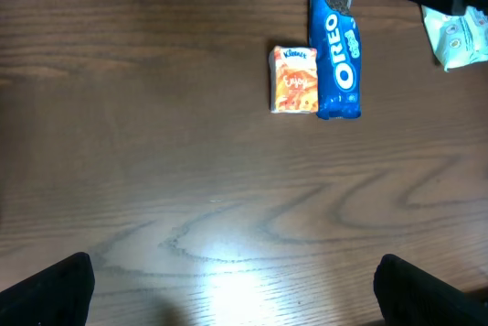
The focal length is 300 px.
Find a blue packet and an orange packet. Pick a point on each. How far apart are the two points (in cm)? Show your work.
Blue packet: pixel (334, 36), depth ≈ 33.9 cm
Orange packet: pixel (291, 60), depth ≈ 33.7 cm
Gap in the image plane ≈ 5.8 cm
Depth gap = 33.9 - 33.7 = 0.2 cm
Distance = √(gap in the image plane² + depth gap²) = √(5.8² + 0.2²) = 5.8 cm
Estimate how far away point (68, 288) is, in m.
0.082
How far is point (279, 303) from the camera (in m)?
0.379
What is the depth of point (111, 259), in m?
0.345
